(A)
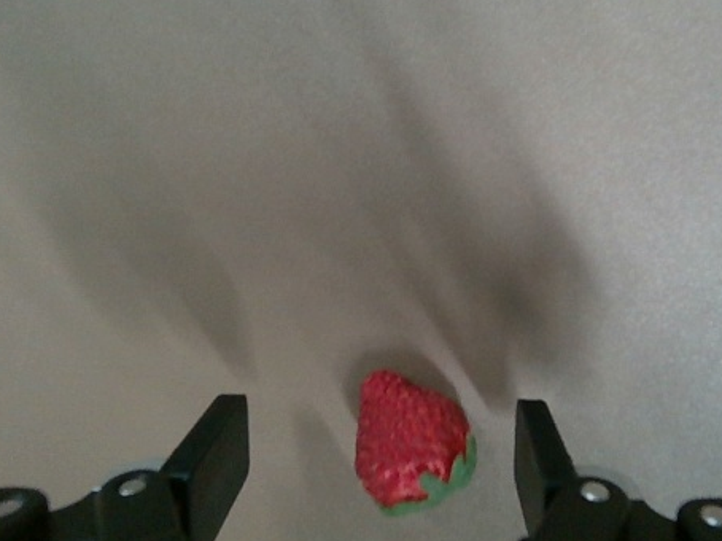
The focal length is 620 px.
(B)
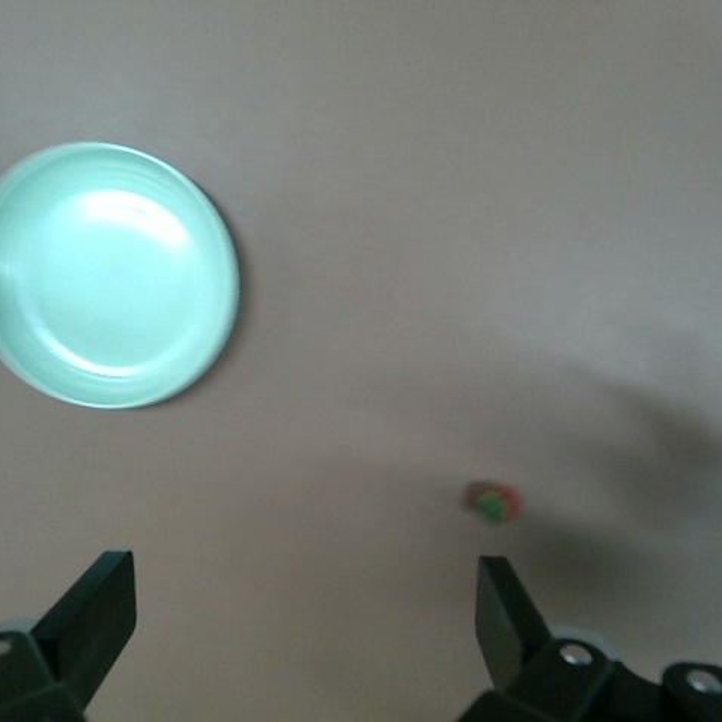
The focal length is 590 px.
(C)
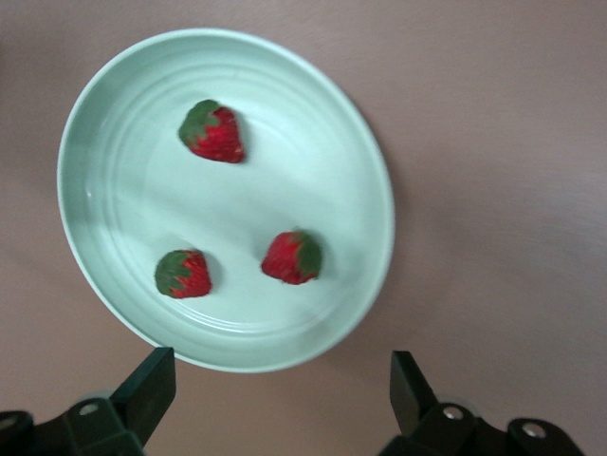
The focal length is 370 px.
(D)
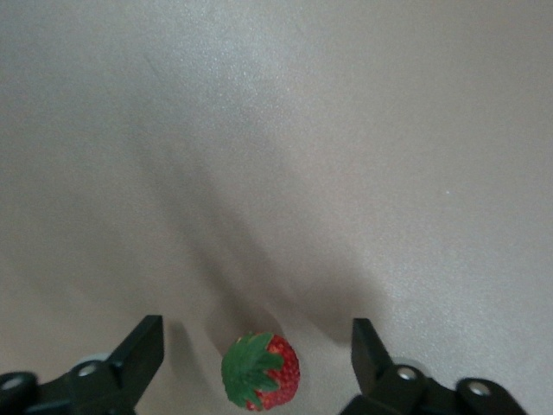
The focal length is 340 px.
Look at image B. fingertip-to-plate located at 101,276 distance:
37.0 centimetres
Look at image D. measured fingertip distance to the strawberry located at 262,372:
3.2 centimetres
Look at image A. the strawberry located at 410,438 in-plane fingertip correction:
0.8 centimetres to the right, then 0.7 centimetres up
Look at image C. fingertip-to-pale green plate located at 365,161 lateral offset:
4.0 centimetres to the right
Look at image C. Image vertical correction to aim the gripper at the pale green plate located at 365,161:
up
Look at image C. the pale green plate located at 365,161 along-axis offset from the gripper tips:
3.3 centimetres
